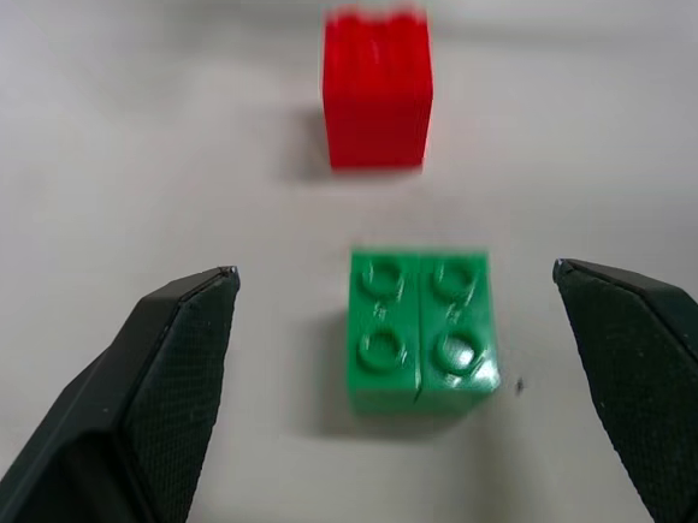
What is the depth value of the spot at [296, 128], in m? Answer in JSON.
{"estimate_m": 0.17}
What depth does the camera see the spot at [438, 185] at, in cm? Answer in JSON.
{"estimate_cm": 15}
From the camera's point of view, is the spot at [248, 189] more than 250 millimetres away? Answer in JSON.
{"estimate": false}
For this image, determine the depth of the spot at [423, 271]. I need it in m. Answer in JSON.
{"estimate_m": 0.11}
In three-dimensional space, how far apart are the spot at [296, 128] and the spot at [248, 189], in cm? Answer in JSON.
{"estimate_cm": 3}
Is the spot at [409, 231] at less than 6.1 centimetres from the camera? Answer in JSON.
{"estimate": false}
